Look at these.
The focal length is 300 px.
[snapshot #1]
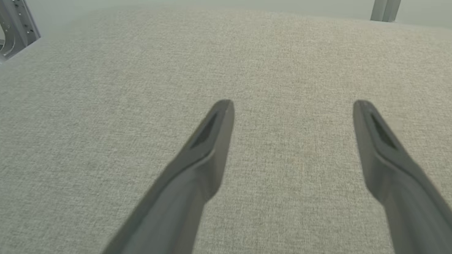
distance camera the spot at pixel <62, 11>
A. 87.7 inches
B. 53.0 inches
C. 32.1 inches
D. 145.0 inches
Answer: C
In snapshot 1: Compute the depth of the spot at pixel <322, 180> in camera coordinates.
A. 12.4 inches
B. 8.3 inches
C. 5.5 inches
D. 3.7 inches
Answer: B
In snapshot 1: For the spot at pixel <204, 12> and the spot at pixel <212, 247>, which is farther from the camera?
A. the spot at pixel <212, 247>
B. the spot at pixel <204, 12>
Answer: B
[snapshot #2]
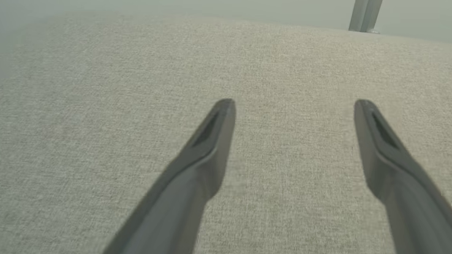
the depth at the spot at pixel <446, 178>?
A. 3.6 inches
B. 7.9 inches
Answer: B
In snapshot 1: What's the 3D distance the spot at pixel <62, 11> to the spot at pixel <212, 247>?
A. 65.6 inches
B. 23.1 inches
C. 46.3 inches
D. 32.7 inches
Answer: D
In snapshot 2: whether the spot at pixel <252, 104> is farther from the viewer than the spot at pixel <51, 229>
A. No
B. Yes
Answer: B
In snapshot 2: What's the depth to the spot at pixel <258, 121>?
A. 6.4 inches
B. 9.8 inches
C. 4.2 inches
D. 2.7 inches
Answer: B
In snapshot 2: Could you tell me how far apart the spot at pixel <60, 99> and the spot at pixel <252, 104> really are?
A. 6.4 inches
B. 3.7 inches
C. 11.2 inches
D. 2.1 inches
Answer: A
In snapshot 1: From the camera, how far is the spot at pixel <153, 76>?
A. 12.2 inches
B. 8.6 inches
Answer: A
